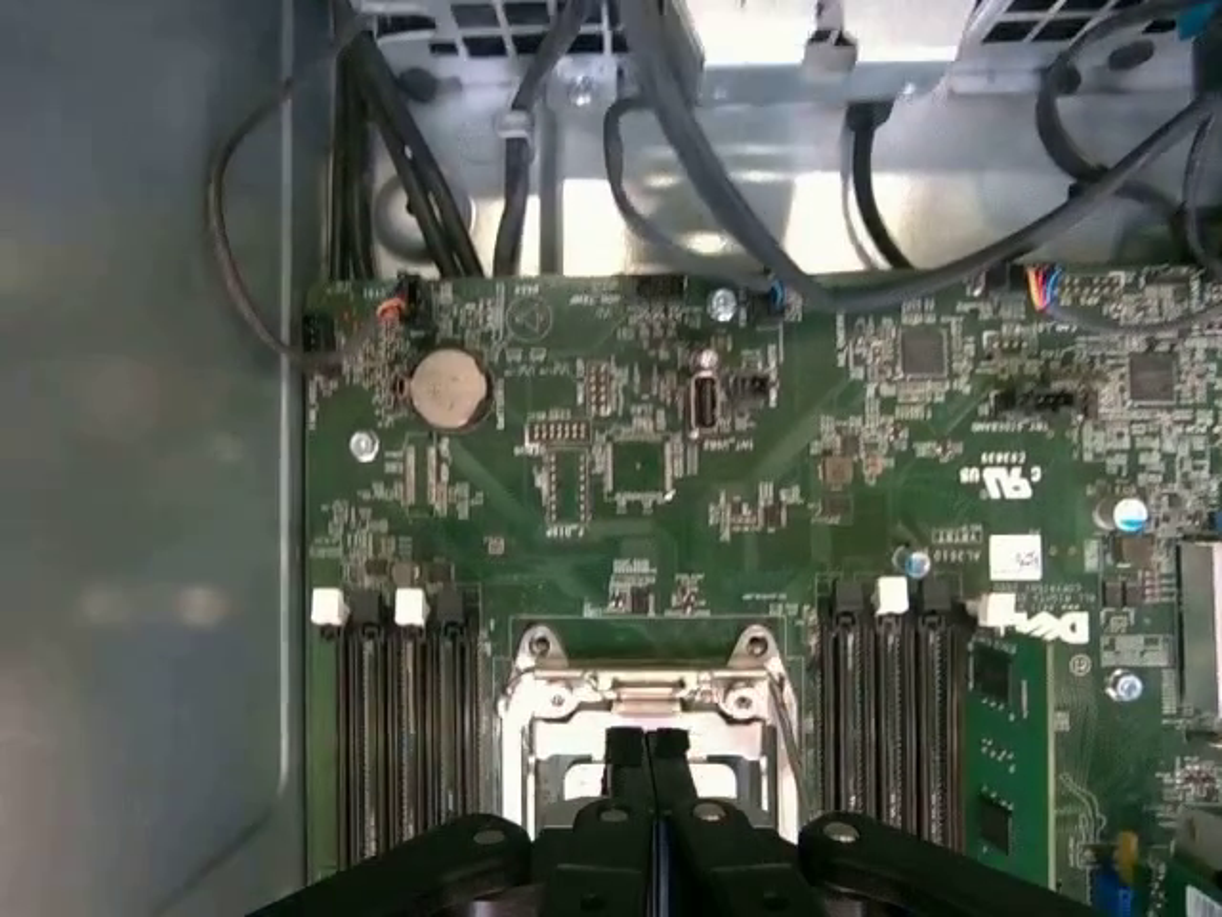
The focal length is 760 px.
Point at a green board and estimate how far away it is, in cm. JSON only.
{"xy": [652, 478], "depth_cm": 19.6}
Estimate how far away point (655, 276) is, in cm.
19.5
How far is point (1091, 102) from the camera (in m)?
0.209
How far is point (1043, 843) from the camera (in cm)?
15.8
